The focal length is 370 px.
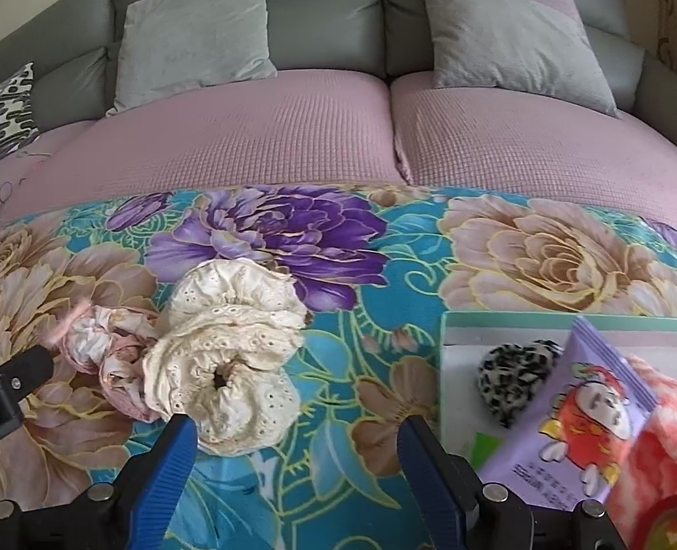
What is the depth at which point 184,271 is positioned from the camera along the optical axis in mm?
271

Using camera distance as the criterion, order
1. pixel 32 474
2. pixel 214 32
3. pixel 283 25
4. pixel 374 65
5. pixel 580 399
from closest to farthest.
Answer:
1. pixel 580 399
2. pixel 32 474
3. pixel 214 32
4. pixel 283 25
5. pixel 374 65

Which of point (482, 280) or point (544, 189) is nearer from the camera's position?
point (482, 280)

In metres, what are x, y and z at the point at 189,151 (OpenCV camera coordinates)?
(-0.192, -0.171, 0.441)

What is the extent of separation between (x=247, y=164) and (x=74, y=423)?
32.9cm

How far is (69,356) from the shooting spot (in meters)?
0.183

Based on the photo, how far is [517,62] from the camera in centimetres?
54.7

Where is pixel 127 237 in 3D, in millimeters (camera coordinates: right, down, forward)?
(-203, -43, 312)

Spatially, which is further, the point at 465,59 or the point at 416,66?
the point at 416,66

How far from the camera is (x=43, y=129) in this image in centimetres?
82.4

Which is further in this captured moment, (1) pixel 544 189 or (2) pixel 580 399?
(1) pixel 544 189

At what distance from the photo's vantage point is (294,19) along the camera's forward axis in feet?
2.314

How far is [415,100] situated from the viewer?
1.959ft

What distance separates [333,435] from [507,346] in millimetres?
104

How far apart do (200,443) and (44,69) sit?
137.5 cm

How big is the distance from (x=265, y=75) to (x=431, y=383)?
693mm

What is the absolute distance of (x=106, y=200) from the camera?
1.260 ft

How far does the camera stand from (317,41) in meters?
0.729

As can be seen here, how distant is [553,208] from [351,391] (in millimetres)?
275

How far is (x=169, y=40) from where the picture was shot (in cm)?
63.1

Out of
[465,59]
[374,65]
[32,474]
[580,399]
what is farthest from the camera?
[374,65]

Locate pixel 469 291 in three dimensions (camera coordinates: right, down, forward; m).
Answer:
(0.091, 0.010, 0.243)

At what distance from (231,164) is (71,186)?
277 millimetres
